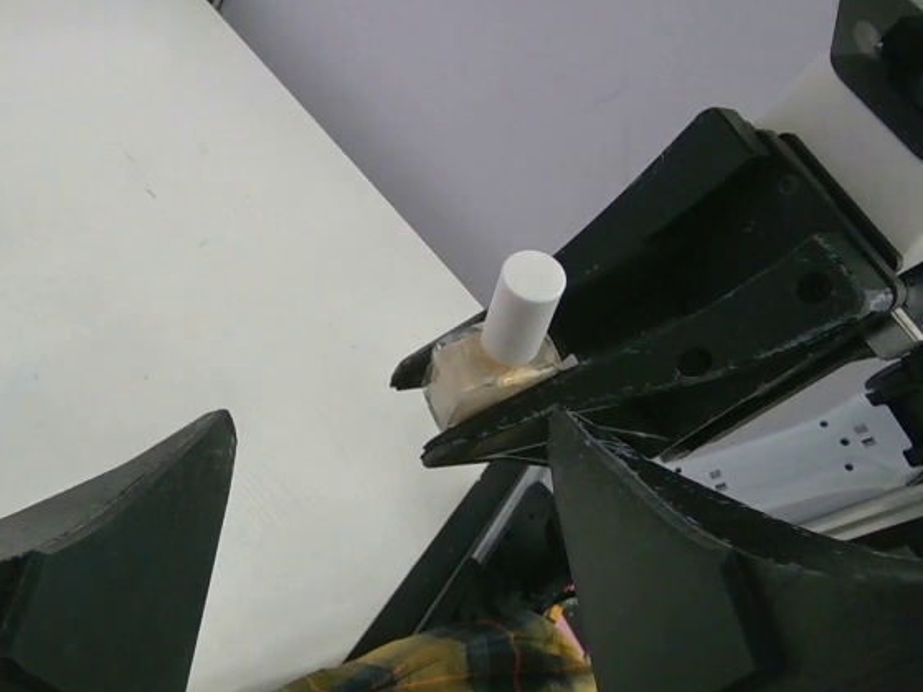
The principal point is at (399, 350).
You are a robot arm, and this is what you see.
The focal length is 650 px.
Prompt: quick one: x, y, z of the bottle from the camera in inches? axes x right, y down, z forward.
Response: [1.1, 0.1, 6.9]

